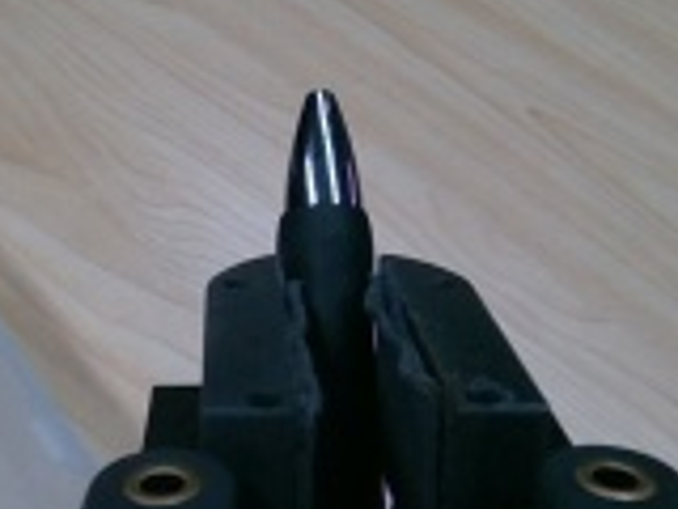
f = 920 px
Q1. Depth of the point at (345, 299) from the viewer in centimeters? A rough figure will do.
A1. Approximately 10 cm

Q2. From the camera's point of view, is the point at (349, 108) more than 80 cm away? Write 1 for yes and 0 for no.
A2. 0

Q3. Which has the larger distance to the camera, the point at (650, 10) or the point at (125, 430)?
A3. The point at (650, 10)

Q4. Not the pixel distance, the real one: how far is the point at (650, 10) from the point at (633, 129) in centimeters? A rough figure will do.
A4. Approximately 8 cm

Q5. Give the depth of the point at (633, 129) relative to the camera. (Unit: centimeters) A rough figure will do.
A5. Approximately 37 cm

Q6. Along the viewing direction, how far away is the point at (548, 290) in centimeters? A rough figure will do.
A6. Approximately 32 cm

Q7. Is the point at (497, 65) less than 20 cm out from the lens? Write 1 for yes and 0 for no.
A7. 0

Q8. How distant is the point at (548, 290) from the point at (125, 430) in centimeters? A rough figure will do.
A8. Approximately 15 cm

